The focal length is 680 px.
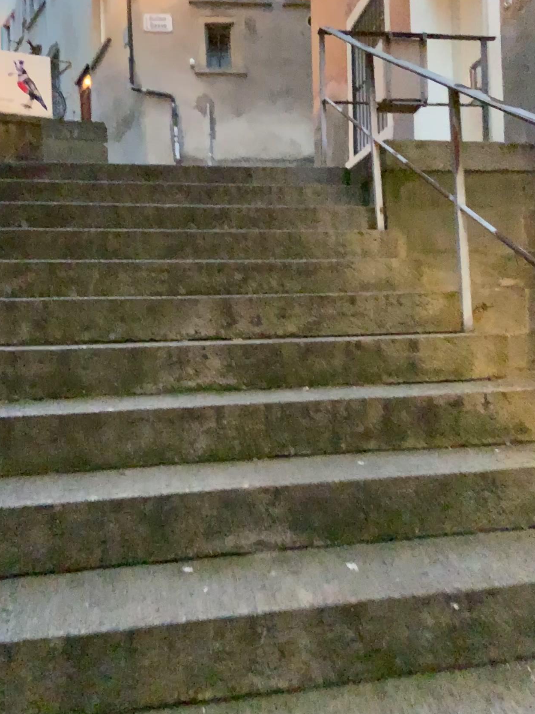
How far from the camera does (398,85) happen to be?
4651mm

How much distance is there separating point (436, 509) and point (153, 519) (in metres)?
0.70

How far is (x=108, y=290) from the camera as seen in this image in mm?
2679

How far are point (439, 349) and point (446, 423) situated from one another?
483mm

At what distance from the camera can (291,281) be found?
289 centimetres

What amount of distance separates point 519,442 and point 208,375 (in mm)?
986

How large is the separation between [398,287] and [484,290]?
90 cm

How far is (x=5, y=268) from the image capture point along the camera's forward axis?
285 cm

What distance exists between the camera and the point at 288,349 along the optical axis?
7.76 ft

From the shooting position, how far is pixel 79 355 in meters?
2.28

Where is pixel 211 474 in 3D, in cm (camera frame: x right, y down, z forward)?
(-14, 30, 175)

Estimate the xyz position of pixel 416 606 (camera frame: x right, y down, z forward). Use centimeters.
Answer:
(30, 50, 138)

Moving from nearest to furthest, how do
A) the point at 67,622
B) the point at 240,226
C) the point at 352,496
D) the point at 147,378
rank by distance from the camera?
the point at 67,622, the point at 352,496, the point at 147,378, the point at 240,226

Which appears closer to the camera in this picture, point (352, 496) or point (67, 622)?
point (67, 622)

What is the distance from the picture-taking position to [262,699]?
1.30 meters

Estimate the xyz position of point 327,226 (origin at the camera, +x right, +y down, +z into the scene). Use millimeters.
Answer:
(305, -663, 3462)

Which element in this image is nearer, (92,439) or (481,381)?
(92,439)

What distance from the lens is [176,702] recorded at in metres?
1.29

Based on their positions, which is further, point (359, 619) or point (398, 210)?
point (398, 210)

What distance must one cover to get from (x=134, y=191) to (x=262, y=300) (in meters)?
1.51

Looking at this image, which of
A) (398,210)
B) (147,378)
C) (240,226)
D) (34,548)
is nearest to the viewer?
(34,548)

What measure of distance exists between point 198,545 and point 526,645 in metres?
0.75

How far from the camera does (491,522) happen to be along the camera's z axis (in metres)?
1.73
